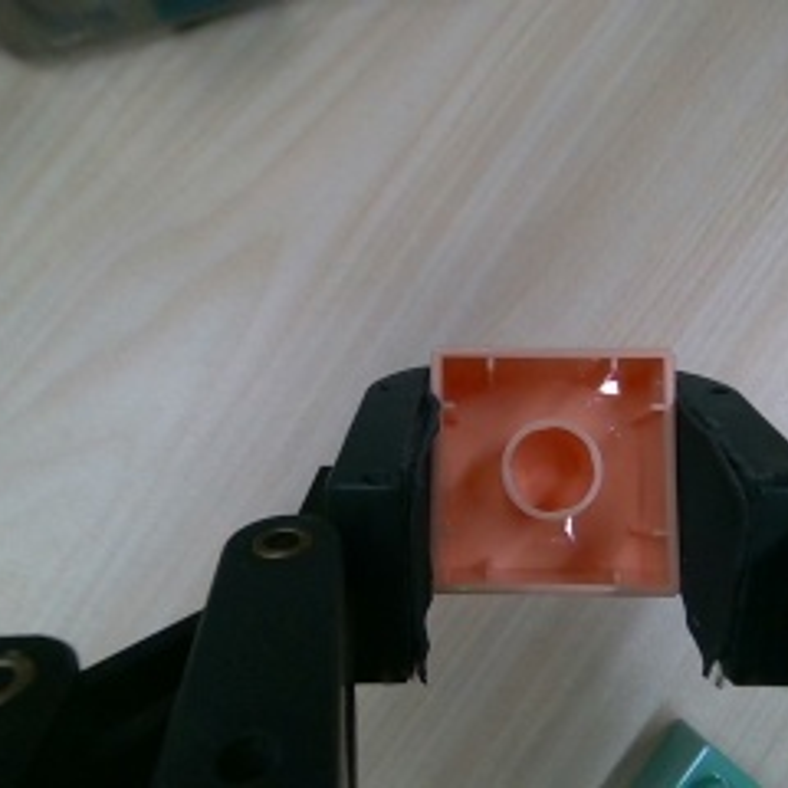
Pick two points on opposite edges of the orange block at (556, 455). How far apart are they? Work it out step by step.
Real size ≈ 3.1 cm
Opposite edges: (556, 352), (556, 589)
Size in pixels = 589 − 352 = 237 px
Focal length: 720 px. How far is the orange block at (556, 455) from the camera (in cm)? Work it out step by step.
Depth = focal length × real size / size in pixels = 720 × 3.1 / 237 = 9.4 cm
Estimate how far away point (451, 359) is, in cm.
9.8
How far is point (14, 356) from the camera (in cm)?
16.9
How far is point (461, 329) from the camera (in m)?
0.167
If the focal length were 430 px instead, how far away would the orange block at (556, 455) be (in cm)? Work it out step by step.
Depth = focal length × real size / size in pixels = 430 × 3.1 / 237 = 5.6 cm
